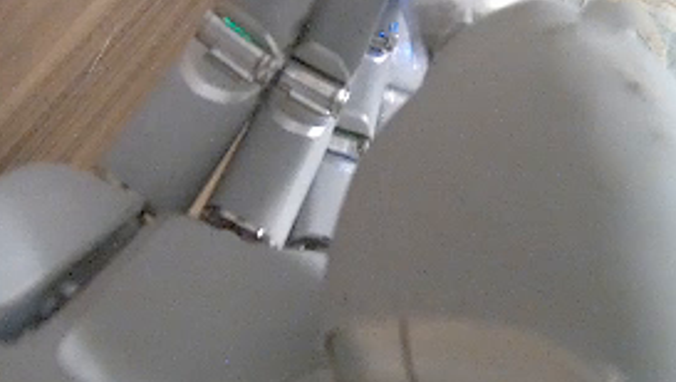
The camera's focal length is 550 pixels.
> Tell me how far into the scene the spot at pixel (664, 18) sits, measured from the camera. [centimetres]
52.9
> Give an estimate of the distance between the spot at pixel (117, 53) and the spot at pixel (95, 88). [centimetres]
2.1
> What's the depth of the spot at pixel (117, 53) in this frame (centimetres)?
29.9
